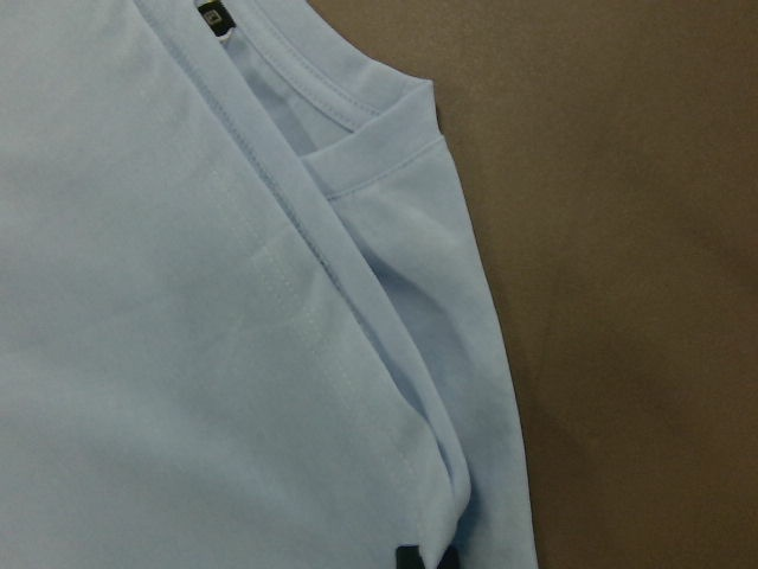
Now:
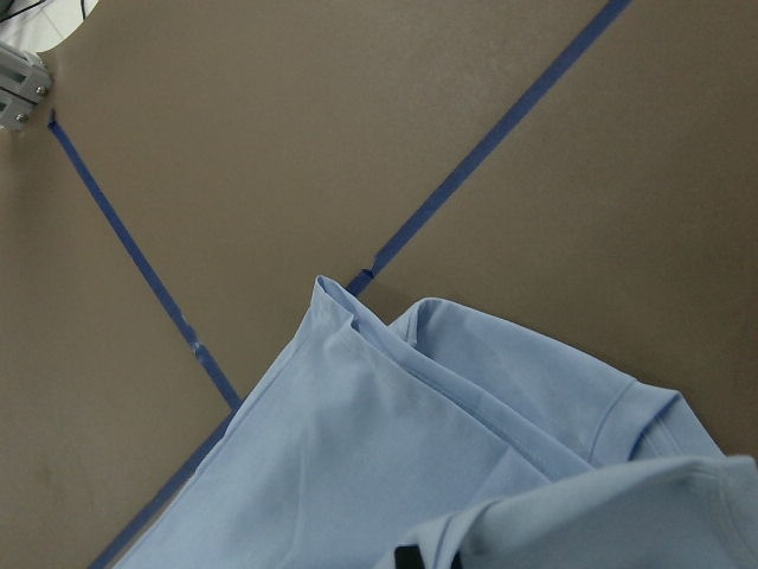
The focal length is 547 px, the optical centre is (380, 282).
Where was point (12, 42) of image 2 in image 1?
out of view
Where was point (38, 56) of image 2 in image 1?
out of view
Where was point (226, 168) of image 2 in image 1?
out of view
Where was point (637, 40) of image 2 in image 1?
out of view
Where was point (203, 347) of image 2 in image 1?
out of view
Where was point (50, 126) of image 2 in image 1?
out of view
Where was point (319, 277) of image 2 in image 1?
out of view
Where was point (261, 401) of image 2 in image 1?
out of view
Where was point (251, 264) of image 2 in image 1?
out of view
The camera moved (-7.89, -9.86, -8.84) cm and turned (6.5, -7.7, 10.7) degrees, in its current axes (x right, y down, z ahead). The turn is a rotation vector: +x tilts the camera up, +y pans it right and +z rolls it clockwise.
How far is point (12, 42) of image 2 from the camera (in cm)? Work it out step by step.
Match in image 1: out of view, so can't triangulate
Depth by eye ≈ 75.3 cm
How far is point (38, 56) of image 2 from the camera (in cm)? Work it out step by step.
Match in image 1: out of view, so can't triangulate
Depth by eye ≈ 51.6 cm
